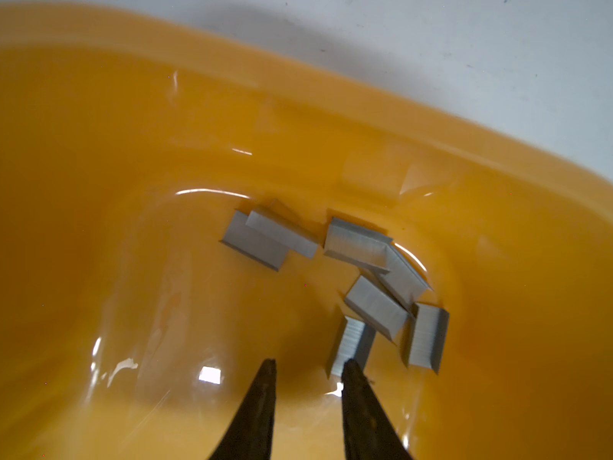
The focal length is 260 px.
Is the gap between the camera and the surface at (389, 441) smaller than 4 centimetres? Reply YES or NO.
NO

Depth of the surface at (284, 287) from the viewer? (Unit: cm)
Measured from the camera, the surface at (284, 287) is 10.5 centimetres away.

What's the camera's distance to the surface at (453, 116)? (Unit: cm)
In this image, the depth of the surface at (453, 116) is roughly 10.8 centimetres.

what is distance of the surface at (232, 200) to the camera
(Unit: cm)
The estimated depth of the surface at (232, 200) from the camera is 9.9 centimetres.

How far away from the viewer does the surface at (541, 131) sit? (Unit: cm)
From the viewpoint of this photo, the surface at (541, 131) is 11.2 centimetres away.

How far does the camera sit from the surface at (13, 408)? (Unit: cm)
The camera is separated from the surface at (13, 408) by 7.5 centimetres.

